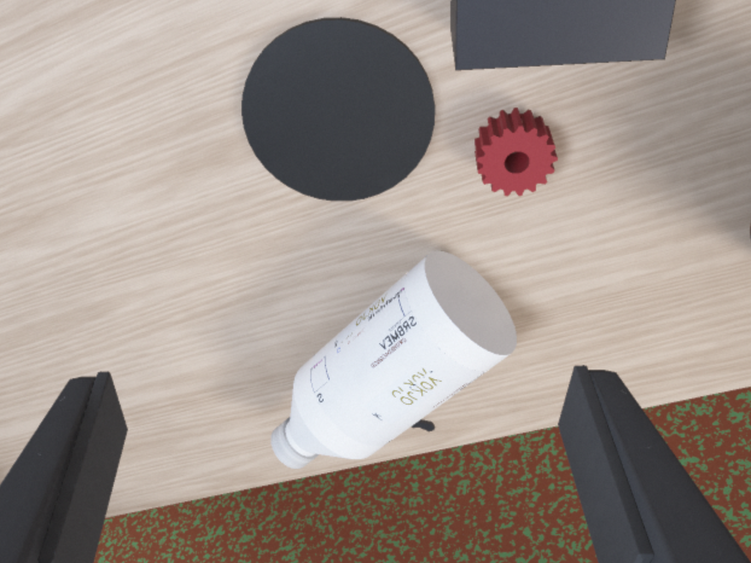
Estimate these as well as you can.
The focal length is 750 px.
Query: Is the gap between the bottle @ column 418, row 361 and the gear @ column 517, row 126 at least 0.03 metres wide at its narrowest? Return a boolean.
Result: true
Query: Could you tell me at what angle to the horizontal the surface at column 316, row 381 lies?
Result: roughly 67 degrees
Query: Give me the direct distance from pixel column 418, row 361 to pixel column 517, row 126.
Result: roughly 0.12 metres
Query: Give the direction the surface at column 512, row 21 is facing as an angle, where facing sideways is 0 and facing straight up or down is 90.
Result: roughly 90 degrees
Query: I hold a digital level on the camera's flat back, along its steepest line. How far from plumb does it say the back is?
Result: roughly 53 degrees
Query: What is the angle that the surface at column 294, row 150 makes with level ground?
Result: roughly 0 degrees
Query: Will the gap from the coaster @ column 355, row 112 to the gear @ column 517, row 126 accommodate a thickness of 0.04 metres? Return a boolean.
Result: false
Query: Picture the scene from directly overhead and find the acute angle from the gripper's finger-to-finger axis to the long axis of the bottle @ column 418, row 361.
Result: roughly 50 degrees
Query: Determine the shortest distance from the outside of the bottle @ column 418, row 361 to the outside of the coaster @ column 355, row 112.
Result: roughly 0.04 metres
